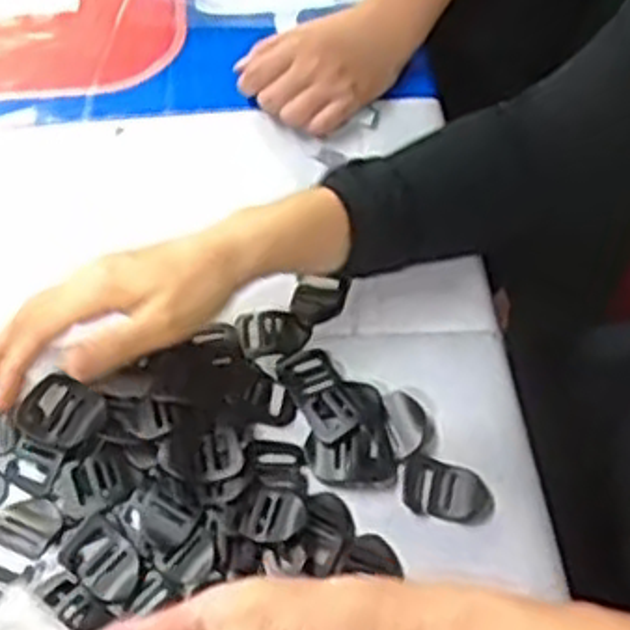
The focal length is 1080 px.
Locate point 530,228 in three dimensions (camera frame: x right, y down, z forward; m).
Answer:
(0.127, -0.052, 0.640)

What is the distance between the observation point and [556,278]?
0.665 m

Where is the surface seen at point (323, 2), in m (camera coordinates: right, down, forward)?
(0.006, -0.229, 0.778)

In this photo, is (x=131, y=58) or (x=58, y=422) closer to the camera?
(x=58, y=422)

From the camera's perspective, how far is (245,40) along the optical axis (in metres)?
0.757

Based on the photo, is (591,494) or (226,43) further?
(226,43)

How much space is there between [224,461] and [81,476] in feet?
0.248

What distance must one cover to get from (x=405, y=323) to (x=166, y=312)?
0.159 m

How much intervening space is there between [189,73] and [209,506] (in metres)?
0.329

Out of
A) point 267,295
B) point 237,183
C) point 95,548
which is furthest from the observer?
point 237,183

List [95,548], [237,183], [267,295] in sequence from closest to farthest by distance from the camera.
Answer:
[95,548] → [267,295] → [237,183]

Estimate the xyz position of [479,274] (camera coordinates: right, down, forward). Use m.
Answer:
(0.100, -0.025, 0.660)

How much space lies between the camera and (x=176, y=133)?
0.714 m

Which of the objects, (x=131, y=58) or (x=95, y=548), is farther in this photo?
(x=131, y=58)

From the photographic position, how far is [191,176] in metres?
0.704

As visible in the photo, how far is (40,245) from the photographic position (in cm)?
67.2

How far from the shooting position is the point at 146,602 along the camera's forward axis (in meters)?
0.532

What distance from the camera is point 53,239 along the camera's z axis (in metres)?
0.678

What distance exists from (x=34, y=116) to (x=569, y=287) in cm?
37.2

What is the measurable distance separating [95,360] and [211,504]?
0.319 ft

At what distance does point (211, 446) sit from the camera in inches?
22.45

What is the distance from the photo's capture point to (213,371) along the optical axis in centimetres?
60.0

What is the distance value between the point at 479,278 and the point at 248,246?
16.6cm
